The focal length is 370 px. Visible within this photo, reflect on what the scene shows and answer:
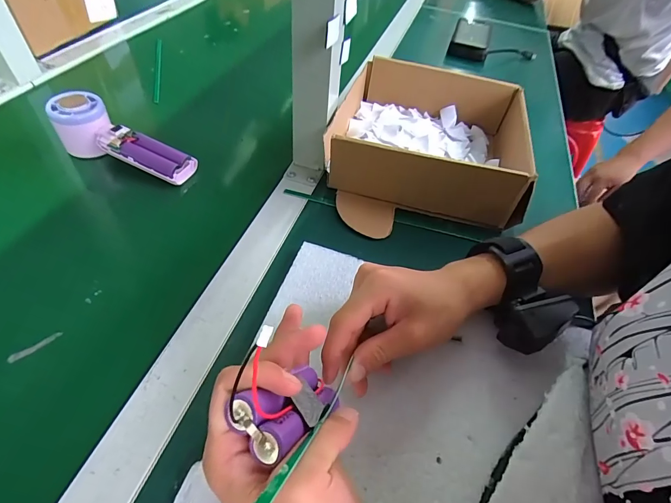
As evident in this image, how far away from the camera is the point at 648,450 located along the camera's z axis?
0.637 ft

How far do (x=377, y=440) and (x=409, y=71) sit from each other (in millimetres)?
448

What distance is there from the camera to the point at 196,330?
303 mm

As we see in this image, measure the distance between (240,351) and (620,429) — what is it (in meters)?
0.25

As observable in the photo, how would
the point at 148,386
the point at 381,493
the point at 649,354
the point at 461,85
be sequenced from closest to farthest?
the point at 649,354 < the point at 381,493 < the point at 148,386 < the point at 461,85

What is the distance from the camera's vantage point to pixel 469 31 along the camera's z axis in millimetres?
722

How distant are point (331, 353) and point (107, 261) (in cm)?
62.6

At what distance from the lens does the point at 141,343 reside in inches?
28.80

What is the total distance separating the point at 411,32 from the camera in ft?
2.63

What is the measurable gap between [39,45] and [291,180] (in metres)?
0.52

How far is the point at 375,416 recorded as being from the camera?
26.3 cm

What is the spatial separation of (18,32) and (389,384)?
2.097 ft

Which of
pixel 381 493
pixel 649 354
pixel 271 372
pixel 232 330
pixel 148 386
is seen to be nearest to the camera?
pixel 271 372

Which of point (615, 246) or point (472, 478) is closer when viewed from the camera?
point (472, 478)

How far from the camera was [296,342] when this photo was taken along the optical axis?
197mm

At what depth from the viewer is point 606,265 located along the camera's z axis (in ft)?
1.06

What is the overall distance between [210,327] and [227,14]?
1.32m

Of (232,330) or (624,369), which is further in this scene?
(232,330)

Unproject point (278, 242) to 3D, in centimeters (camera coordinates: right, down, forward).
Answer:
(-5.7, -0.9, 37.2)

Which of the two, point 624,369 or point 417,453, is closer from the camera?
point 624,369

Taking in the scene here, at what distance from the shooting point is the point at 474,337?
0.31m

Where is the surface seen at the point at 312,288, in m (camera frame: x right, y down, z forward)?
(-0.020, 0.033, 0.325)

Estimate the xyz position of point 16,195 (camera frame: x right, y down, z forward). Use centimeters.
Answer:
(-48.6, -8.5, 56.7)
